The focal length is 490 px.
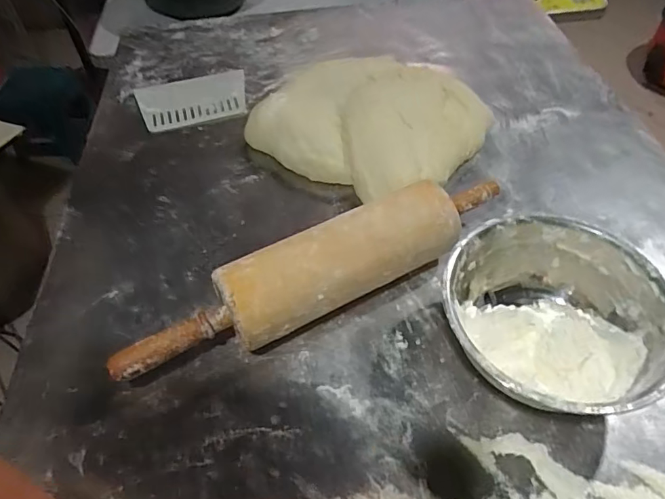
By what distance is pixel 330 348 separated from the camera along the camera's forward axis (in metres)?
0.47

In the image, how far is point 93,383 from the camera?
437 millimetres

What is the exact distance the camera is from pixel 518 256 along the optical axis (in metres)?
0.48

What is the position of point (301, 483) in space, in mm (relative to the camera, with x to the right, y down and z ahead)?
(-26, 192, 399)

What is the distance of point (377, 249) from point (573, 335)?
0.641 feet

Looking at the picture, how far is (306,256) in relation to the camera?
0.44m

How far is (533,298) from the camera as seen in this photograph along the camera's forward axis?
0.50 meters

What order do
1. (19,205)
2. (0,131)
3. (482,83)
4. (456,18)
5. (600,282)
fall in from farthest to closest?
1. (19,205)
2. (0,131)
3. (456,18)
4. (482,83)
5. (600,282)

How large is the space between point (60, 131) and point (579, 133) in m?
1.28

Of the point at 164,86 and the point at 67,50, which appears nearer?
the point at 164,86

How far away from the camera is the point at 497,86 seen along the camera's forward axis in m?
0.66

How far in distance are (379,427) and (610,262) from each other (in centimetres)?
25.9

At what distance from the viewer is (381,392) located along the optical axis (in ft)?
1.47

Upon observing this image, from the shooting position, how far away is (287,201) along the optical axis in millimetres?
588

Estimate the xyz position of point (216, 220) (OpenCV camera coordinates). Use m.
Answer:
(-0.135, -0.034, 0.563)

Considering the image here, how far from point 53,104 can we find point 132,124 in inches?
29.56

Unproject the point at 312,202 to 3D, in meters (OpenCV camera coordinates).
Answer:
(-0.024, -0.057, 0.587)

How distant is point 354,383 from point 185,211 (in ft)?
0.91

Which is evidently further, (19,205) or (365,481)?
(19,205)

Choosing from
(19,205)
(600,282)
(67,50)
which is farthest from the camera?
(67,50)

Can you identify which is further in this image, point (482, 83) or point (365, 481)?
point (482, 83)

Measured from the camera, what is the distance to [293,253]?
438mm

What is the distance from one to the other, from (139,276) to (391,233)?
268mm
